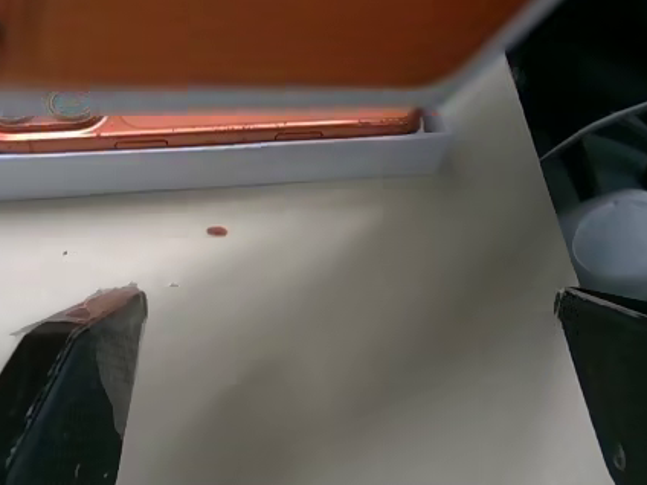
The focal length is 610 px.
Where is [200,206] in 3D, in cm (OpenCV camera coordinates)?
(-4.4, -1.3, 21.2)

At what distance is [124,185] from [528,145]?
18.3 cm

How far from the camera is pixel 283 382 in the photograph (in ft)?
0.585

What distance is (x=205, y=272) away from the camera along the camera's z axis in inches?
7.77

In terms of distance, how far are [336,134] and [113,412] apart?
161 millimetres

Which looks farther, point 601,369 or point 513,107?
point 513,107

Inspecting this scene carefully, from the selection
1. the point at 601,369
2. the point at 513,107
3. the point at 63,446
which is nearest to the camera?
the point at 63,446

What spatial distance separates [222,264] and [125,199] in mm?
43

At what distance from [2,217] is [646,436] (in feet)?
0.635

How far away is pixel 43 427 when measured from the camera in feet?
0.200

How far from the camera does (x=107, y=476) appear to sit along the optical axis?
7.9 cm

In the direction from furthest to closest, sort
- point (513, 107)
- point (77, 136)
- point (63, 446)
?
point (513, 107)
point (77, 136)
point (63, 446)

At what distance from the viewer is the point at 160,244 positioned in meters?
0.201

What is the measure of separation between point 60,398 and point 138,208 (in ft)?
0.491

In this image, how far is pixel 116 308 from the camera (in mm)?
84

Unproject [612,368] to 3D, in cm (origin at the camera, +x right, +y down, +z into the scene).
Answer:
(4.2, 1.8, 8.9)

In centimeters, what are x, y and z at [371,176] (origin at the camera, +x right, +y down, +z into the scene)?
(1.8, -2.6, 23.6)

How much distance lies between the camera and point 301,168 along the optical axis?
224 millimetres

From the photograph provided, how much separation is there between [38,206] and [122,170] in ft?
0.103

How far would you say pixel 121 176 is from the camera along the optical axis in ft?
0.676

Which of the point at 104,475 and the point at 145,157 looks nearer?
the point at 104,475

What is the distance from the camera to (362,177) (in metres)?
0.235
